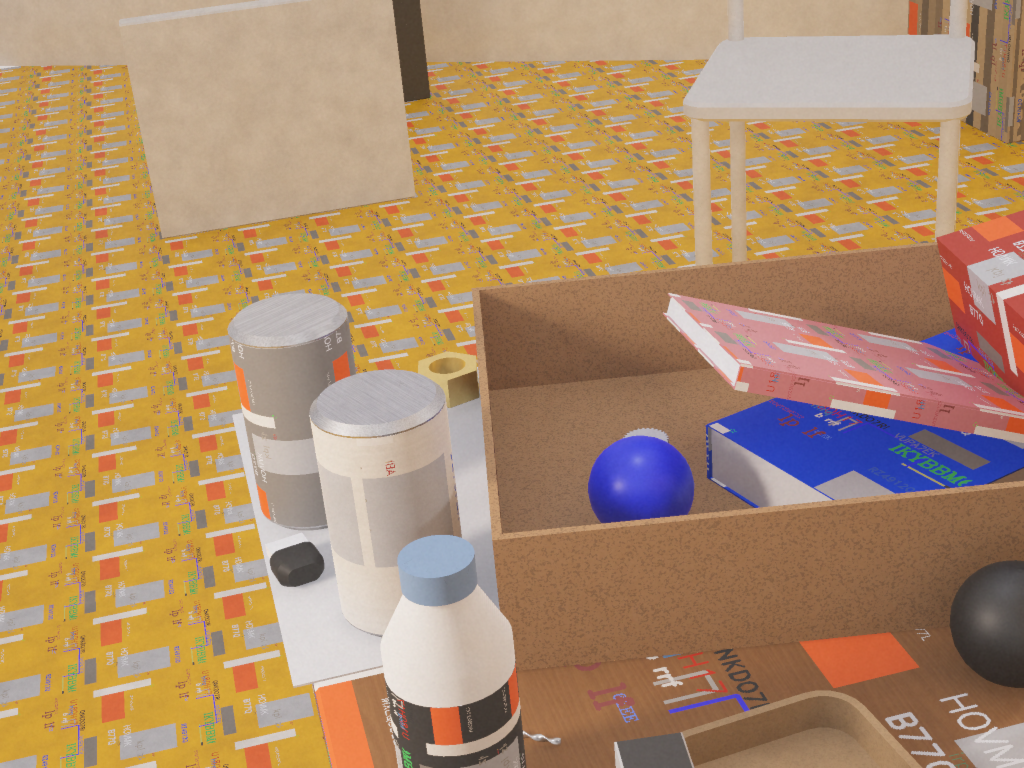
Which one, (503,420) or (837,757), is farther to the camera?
(503,420)

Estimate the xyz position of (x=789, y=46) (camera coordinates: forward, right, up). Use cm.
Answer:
(255.7, 48.3, 58.8)

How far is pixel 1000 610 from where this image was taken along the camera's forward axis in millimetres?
639

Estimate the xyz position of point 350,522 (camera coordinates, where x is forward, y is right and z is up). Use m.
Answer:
(0.707, -0.078, -0.067)

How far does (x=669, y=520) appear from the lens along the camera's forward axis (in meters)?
0.674

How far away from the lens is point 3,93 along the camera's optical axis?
4.637 metres

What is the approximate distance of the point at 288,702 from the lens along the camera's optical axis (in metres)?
1.784

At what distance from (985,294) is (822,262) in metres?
0.154

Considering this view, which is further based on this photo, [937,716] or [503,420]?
[503,420]

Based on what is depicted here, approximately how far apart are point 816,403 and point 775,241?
2.312 meters

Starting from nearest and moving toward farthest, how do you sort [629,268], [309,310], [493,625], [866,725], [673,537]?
1. [493,625]
2. [866,725]
3. [673,537]
4. [309,310]
5. [629,268]

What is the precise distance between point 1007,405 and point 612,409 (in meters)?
0.258

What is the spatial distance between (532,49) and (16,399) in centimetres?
228.9

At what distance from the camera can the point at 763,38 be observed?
103.21 inches

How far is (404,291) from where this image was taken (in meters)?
2.911

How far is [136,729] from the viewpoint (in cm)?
176.2

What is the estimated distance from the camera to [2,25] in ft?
16.105
